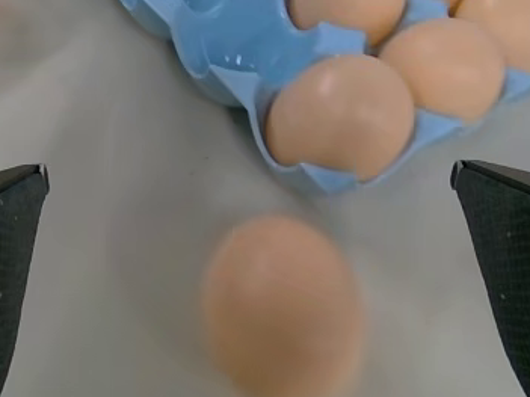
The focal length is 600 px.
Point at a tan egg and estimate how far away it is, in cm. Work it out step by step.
Location: (342, 116)
Edges: (273, 100), (412, 127)
Apparent size = sqrt((412 - 273)^2 + (127 - 100)^2) = 142 px
Actual size ≈ 4.2 cm
Depth = focal length * actual size / apparent size = 600 * 4.2 / 142 = 17.7 cm
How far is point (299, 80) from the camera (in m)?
0.181
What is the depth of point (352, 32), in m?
0.210
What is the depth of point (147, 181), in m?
0.195
